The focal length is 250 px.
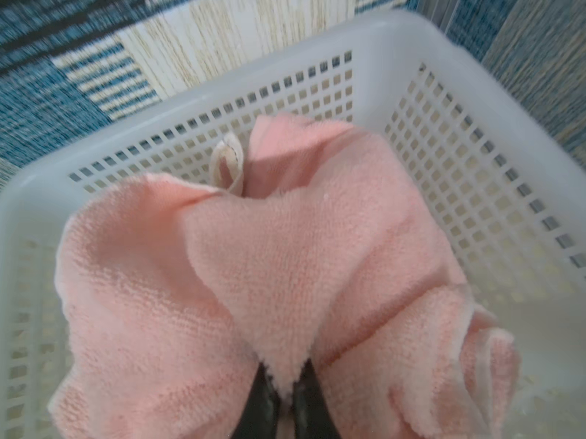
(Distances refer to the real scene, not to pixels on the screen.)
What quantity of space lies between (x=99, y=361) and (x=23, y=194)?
0.15 m

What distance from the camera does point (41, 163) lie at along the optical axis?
183 millimetres

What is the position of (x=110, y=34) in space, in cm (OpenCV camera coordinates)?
(-18.0, -17.1, 23.5)

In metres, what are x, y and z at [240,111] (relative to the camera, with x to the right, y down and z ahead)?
(-0.045, -0.086, 0.208)

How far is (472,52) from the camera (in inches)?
11.76

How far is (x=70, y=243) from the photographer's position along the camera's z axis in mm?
120

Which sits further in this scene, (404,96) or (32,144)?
(32,144)

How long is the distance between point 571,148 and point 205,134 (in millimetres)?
338

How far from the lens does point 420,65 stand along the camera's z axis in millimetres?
188

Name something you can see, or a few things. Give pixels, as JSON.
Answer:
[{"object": "pink towel", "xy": [279, 266]}]

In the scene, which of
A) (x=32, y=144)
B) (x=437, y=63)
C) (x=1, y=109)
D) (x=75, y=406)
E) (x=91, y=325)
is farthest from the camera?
(x=32, y=144)

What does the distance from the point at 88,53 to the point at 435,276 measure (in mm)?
355

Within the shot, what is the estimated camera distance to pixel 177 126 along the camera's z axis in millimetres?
197

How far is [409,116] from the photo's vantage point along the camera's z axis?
0.21 meters

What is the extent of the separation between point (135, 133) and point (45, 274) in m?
0.12

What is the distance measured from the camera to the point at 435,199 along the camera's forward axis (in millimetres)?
208

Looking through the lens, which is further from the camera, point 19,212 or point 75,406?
point 19,212

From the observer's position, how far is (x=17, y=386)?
145 millimetres
